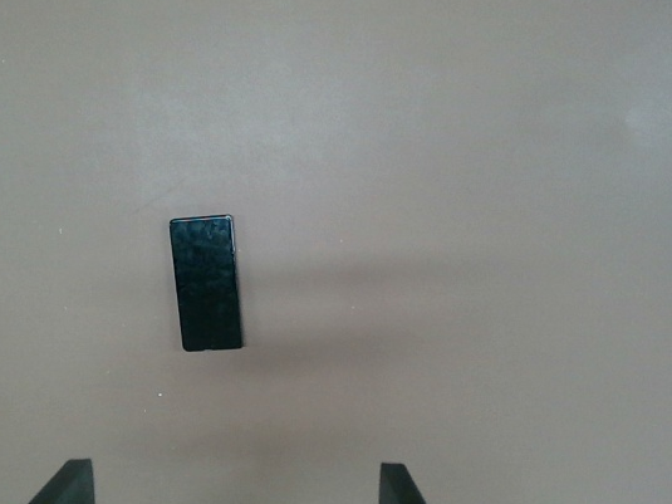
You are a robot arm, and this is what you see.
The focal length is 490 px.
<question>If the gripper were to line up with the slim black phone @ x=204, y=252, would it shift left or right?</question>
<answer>Left, judging by the image.</answer>
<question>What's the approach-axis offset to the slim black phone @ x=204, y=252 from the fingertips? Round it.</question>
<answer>Around 16in to go.</answer>
